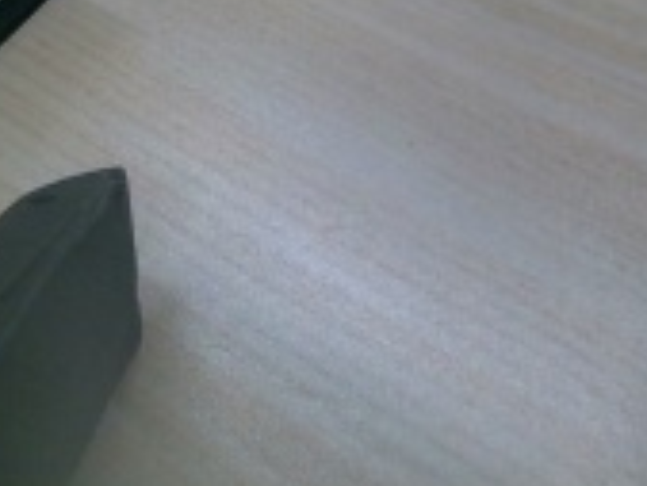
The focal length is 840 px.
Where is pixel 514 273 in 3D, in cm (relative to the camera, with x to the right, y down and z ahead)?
(2.5, 0.4, 10.6)

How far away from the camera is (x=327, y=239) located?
0.361 ft

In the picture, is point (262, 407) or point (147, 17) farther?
point (147, 17)

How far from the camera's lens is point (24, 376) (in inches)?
2.73

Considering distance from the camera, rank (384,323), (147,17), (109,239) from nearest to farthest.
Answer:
(109,239) → (384,323) → (147,17)

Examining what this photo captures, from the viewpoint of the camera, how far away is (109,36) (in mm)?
126

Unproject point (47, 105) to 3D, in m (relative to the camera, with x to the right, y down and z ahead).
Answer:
(-0.039, -0.020, 0.121)

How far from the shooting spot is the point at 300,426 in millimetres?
101

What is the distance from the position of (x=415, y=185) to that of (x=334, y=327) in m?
0.022

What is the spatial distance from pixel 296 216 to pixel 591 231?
1.53 inches

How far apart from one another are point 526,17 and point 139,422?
0.258ft

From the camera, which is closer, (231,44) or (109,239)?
(109,239)

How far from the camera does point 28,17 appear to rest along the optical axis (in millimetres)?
128

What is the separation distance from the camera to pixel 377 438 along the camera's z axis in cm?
9.9

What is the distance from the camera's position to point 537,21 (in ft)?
0.399

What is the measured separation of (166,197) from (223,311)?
0.019 m

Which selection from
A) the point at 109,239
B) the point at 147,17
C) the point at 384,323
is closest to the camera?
the point at 109,239

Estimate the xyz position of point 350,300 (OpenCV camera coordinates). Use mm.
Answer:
(4, 7, 106)

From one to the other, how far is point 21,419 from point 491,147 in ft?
0.230

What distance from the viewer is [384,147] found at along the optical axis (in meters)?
0.115

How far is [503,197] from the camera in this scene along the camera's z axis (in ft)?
0.362

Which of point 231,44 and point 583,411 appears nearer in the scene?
point 583,411
